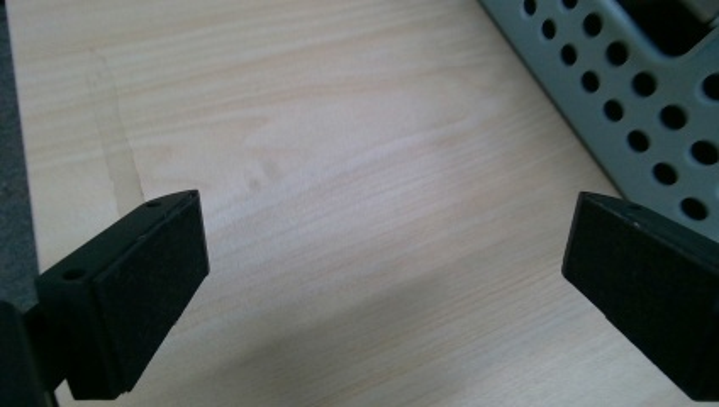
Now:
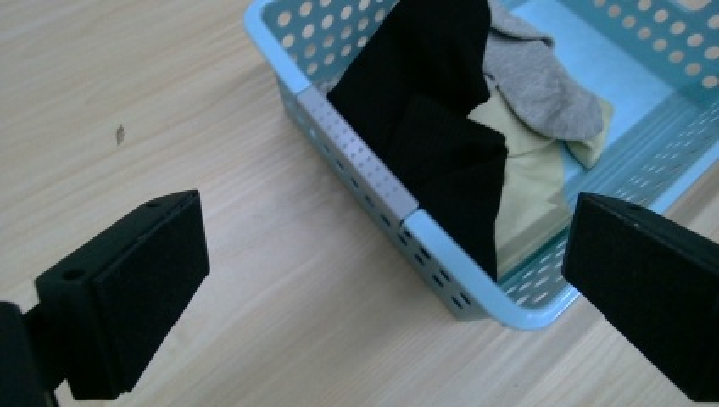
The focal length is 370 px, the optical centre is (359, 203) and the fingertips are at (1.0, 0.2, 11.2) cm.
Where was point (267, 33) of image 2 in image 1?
out of view
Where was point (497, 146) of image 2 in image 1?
out of view
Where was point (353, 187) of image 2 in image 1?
[539, 41]
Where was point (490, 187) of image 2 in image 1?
out of view
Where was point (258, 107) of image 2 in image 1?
out of view
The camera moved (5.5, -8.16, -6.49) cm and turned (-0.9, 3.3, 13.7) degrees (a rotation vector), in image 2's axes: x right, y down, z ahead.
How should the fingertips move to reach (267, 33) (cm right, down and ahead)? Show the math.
In image 1: out of view, so can't triangulate
Depth ≈ 19.0 cm
Right of the camera ≈ -4.8 cm
Down from the camera ≈ -8.9 cm
From the fingertips = (right, down, depth) − fingertips = (-4.8, -8.9, 19.0) − (1.0, 0.2, 11.2) = (-5.8, -9.1, 7.8) cm
Between the fingers? no
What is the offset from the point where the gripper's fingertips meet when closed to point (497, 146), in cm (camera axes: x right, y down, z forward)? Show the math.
In image 1: out of view, so can't triangulate
Depth ≈ 17.8 cm
Right of the camera = (x − centre x) × depth / focal length = (497 − 359) × 17.8 / 370 = 6.6 cm
Down from the camera = (y − centre y) × depth / focal length = (146 − 203) × 17.8 / 370 = -2.7 cm
From the fingertips = (right, down, depth) − fingertips = (6.6, -2.7, 17.8) − (1.0, 0.2, 11.2) = (5.6, -2.9, 6.6) cm
Between the fingers? no
